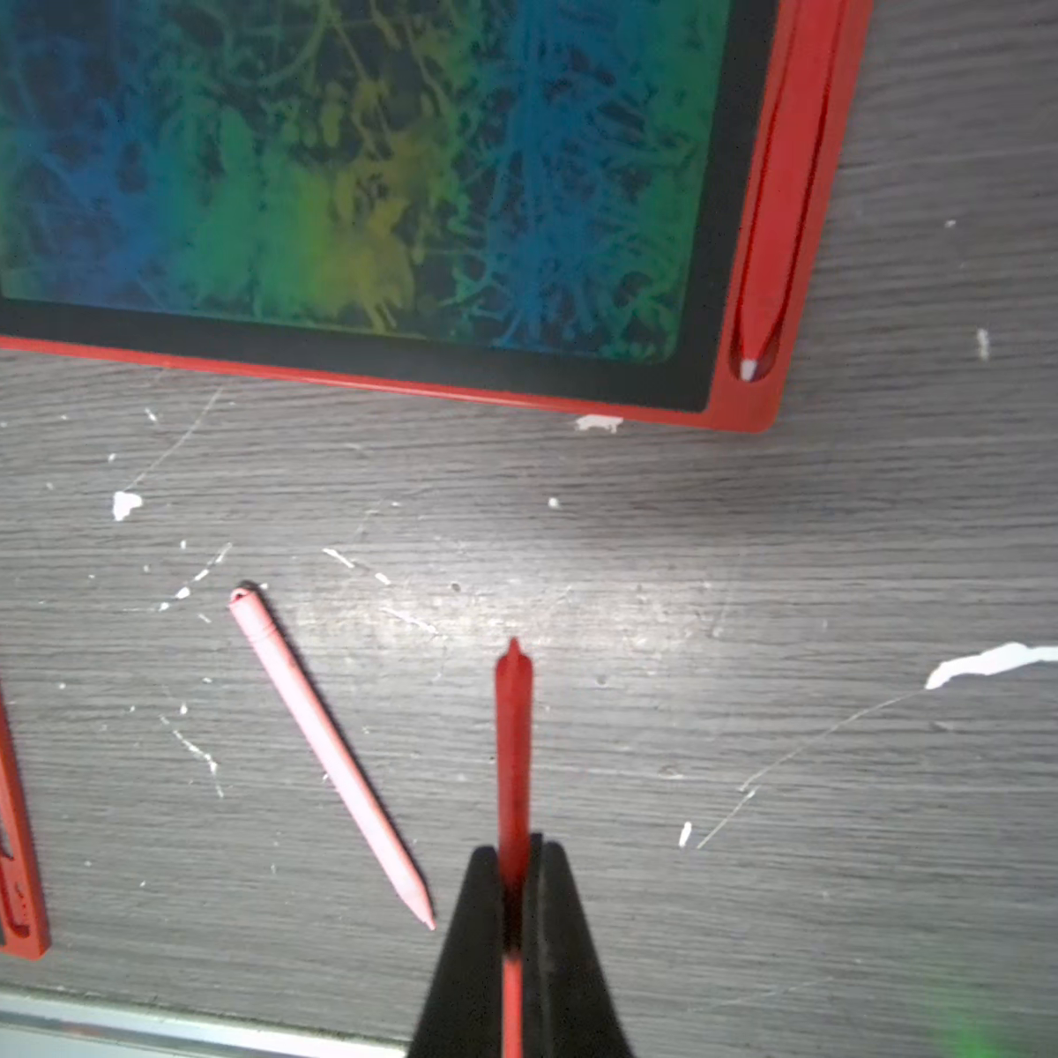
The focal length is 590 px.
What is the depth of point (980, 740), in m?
0.148
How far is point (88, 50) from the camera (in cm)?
13.2
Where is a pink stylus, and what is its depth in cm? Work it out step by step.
Pixel: (249, 611)
Opposite edges: (237, 589), (433, 927)
Apparent size = sqrt((433 - 237)^2 + (927 - 589)^2) = 391 px
Actual size ≈ 12.1 cm
Depth = focal length * actual size / apparent size = 590 * 12.1 / 391 = 18.3 cm
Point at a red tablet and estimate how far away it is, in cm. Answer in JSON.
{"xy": [479, 200], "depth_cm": 12.8}
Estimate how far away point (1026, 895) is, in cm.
15.9
